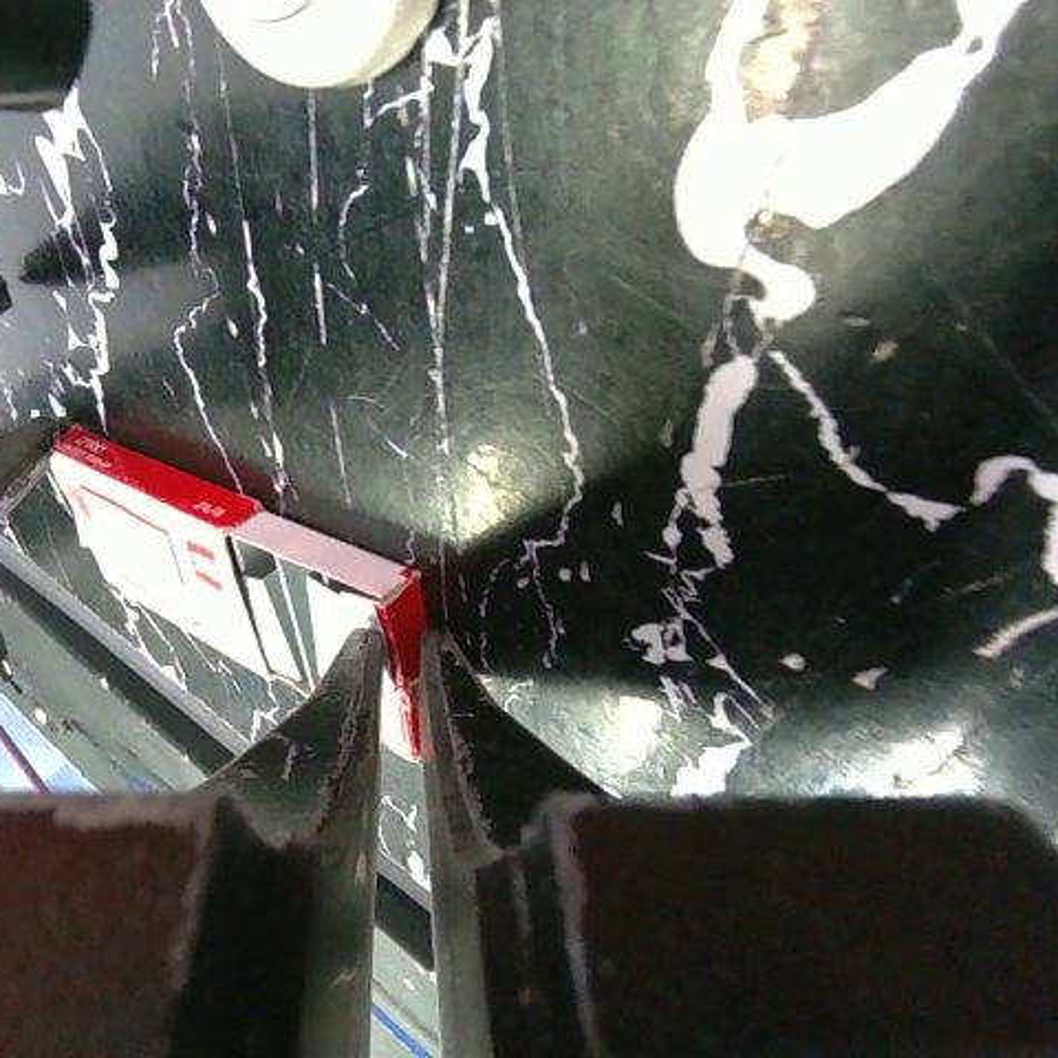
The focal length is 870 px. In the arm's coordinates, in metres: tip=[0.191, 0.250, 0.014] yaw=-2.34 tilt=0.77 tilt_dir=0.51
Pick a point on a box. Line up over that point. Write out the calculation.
Box: at (267, 589)
Going straight down, the gripper lands at: (406, 650)
Offset right in the image: about -0.032 m
Offset up in the image: about -0.002 m
Image right, in the arm's axes = (cos(yaw), sin(yaw)) = (cos(-2.34), sin(-2.34)) = (-0.696, -0.718)
Image up, in the arm's axes = (-sin(yaw), cos(yaw)) = (0.718, -0.696)
Move = offset right * image right + offset up * image up = -0.032 * (-0.696, -0.718) + (-0.002) * (0.718, -0.696) = (0.021, 0.024) m
Target = tip + move = (0.191, 0.250) + (0.021, 0.024) = (0.212, 0.274) m
Distance to move = sqrt(0.021^2 + 0.024^2) = 0.032 m
Lined up to begin with (within 0.02 m)? 0.032 >= 0.02, so no
